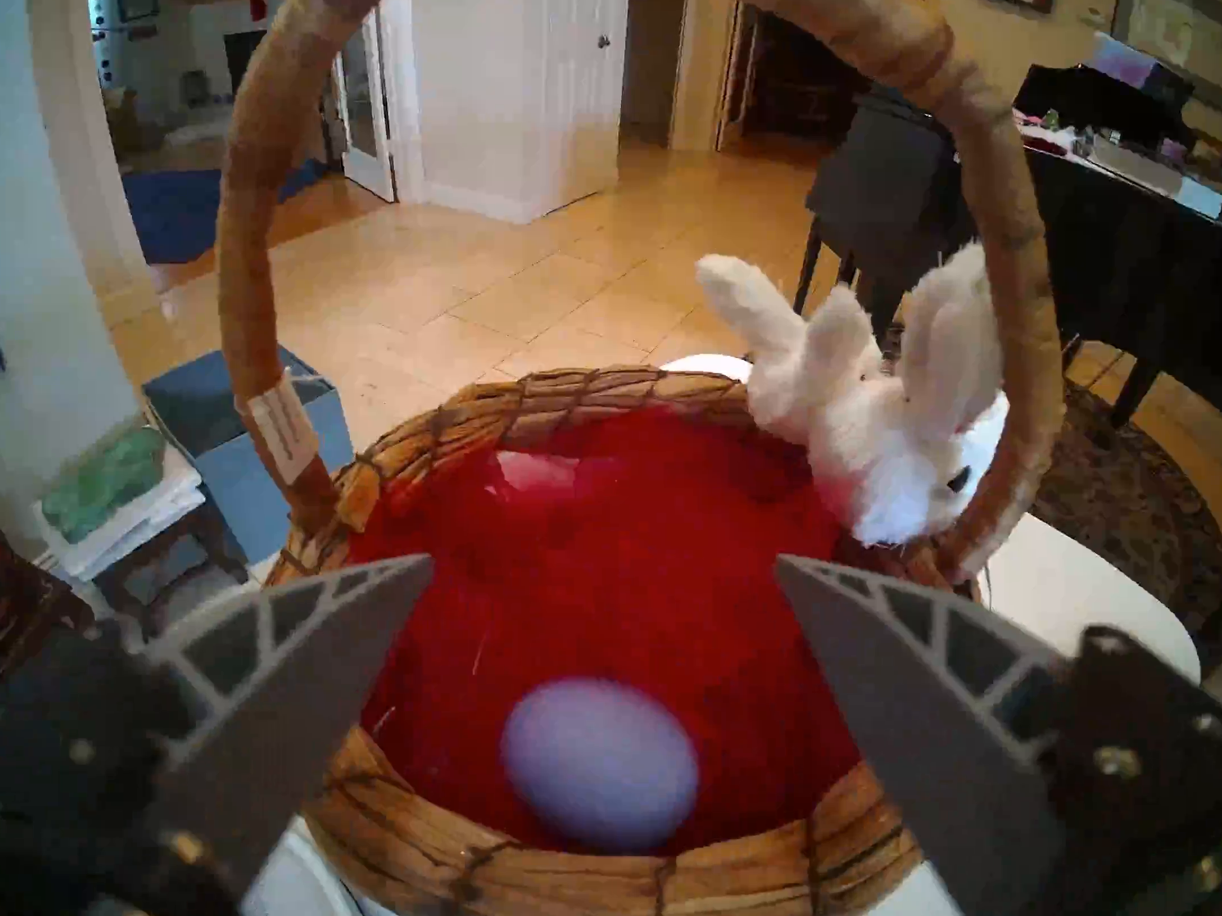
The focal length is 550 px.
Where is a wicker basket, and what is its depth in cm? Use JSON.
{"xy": [584, 893], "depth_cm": 10.1}
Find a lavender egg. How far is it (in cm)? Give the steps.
Position in the image: (600, 766)
Edges: (511, 713), (690, 812)
Span in the image = √((690 − 511)² + (812 − 713)²) = 205 px
Real span ≈ 4.9 cm
Distance from the camera = focal length × real span ÷ span in the image = 550 × 4.9 ÷ 205 = 13.1 cm
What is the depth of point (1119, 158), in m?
0.788
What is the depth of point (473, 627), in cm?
18.4
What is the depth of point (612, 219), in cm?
318.6
